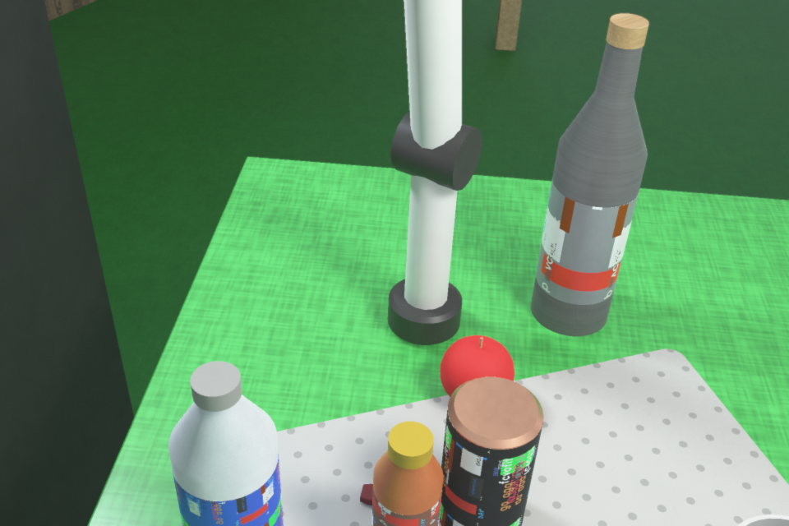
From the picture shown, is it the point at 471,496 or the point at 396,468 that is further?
the point at 471,496

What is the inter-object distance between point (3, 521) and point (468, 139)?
2.311 feet

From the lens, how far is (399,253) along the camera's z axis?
940 mm

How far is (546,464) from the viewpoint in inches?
28.46

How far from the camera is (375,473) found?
0.60 m

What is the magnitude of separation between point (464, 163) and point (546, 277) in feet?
0.54

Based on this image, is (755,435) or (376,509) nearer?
(376,509)

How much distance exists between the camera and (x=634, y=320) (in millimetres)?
869

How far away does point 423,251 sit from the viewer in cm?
77.7

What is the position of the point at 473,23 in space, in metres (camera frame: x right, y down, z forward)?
(0.310, -0.938, 3.455)

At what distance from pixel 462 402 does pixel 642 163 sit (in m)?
0.28

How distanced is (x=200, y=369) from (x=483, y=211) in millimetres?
532

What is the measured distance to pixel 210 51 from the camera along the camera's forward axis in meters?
3.17

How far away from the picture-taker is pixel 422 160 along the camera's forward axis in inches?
28.14

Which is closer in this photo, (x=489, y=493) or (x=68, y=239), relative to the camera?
(x=489, y=493)

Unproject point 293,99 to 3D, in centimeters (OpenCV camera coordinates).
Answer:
(-33.2, -53.7, 290.7)

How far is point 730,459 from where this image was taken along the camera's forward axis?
735 mm

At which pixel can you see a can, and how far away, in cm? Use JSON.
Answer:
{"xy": [489, 453], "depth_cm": 58.7}
